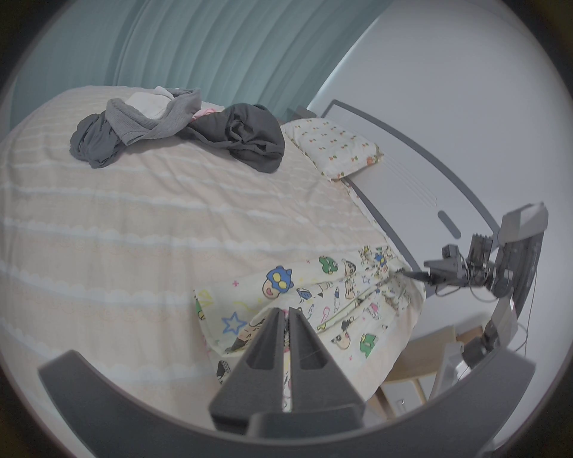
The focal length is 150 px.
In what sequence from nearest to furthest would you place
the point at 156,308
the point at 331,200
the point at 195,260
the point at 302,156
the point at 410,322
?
the point at 156,308, the point at 195,260, the point at 410,322, the point at 331,200, the point at 302,156

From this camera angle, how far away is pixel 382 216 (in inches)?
30.57

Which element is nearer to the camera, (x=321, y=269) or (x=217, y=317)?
(x=217, y=317)

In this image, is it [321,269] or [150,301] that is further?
[321,269]

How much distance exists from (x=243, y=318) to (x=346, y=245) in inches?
13.06

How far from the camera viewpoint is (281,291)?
0.211m

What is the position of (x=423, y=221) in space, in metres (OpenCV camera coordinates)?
(0.667, -0.038, 0.593)

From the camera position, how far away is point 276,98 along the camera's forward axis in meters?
1.195

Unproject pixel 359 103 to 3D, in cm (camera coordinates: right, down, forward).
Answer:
(53.7, -92.4, 86.9)

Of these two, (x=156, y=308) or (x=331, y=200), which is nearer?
(x=156, y=308)

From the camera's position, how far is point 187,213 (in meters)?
0.218

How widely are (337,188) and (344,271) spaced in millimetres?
544

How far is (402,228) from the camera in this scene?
2.237 ft

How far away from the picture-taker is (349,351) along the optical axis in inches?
7.32

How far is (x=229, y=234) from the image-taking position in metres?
0.236

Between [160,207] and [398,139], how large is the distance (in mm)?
1068

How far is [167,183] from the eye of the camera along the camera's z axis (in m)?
0.231

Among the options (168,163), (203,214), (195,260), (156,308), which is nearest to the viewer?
(156,308)

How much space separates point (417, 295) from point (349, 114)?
3.971 ft

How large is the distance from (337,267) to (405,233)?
63.1 centimetres

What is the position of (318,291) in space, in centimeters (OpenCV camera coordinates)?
(4.9, 9.3, 21.9)

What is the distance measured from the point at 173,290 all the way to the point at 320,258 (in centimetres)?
24.6

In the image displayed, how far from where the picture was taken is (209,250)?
0.202 meters
